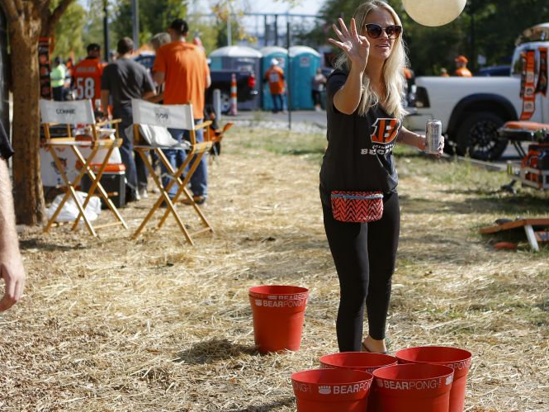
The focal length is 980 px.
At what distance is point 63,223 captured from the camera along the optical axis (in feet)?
34.0

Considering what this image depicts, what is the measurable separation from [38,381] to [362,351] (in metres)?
1.75

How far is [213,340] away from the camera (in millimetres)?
5986

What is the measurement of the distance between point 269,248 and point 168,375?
3897 millimetres

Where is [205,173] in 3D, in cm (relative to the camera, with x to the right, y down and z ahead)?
(-82, -38, 1169)

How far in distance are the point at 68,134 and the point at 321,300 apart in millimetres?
4664

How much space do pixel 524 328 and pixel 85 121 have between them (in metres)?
5.06

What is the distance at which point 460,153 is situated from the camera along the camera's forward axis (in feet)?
55.5

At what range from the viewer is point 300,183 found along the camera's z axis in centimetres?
1424

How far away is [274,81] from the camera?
36.0 metres

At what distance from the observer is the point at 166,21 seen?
36.5 meters

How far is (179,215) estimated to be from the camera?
36.4 feet

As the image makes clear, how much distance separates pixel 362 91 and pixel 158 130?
491 cm

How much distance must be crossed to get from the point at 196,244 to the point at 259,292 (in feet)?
12.3

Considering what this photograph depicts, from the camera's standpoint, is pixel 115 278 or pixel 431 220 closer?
pixel 115 278

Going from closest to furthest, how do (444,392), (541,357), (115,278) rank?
1. (444,392)
2. (541,357)
3. (115,278)

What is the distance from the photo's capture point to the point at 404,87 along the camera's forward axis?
4.90 meters

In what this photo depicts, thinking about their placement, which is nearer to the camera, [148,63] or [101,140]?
[101,140]

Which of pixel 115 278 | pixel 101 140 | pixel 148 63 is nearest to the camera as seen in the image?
pixel 115 278

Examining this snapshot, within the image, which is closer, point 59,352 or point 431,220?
point 59,352

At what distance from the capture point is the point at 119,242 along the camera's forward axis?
367 inches

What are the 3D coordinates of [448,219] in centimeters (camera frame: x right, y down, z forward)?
(190, 14, 1073)

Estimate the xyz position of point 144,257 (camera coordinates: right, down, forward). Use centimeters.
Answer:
(-115, 45, 868)
